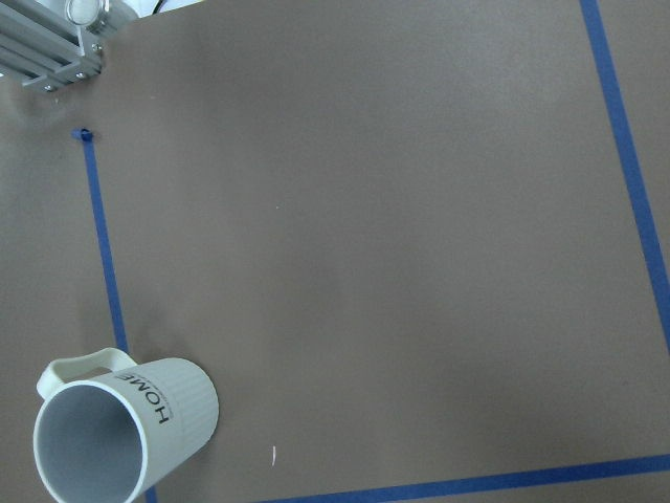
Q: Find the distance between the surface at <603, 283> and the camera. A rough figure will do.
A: 31 centimetres
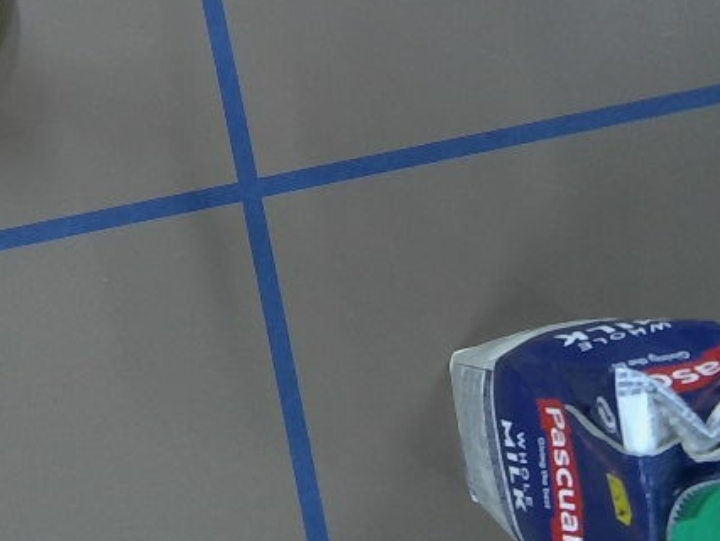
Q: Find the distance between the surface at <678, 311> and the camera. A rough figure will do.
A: 39 centimetres
